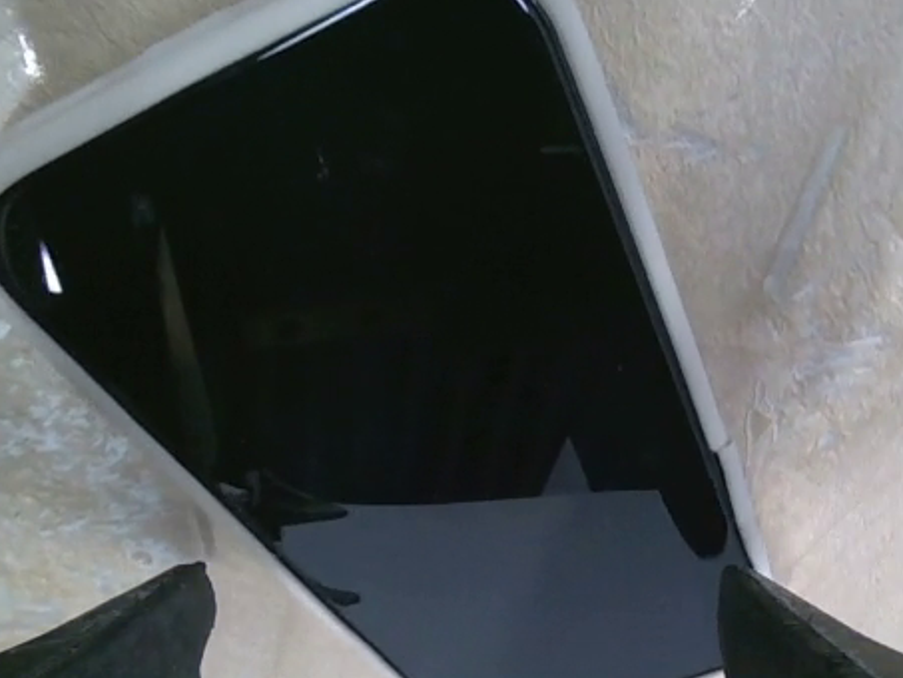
Prompt: Would you say the phone at column 311, row 230 is left or right of the gripper?
[A] left [B] right
Response: A

Prompt: How far ahead of your fingertips is the phone at column 311, row 230, counting only the way the gripper faces (m)?
Response: 0.012 meters

